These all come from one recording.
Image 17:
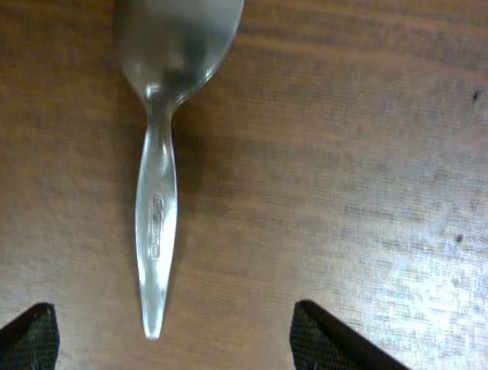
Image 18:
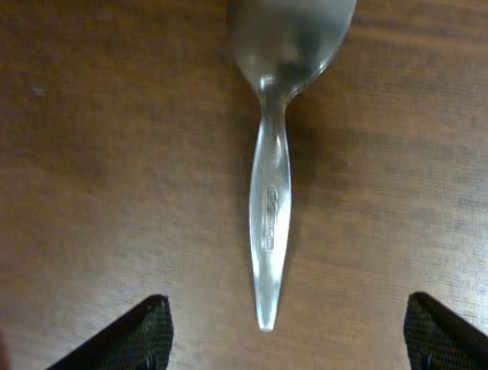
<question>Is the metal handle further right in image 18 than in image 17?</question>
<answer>Yes.</answer>
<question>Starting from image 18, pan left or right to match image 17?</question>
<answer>Right.</answer>
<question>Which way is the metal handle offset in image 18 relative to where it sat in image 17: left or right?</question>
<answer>Right.</answer>
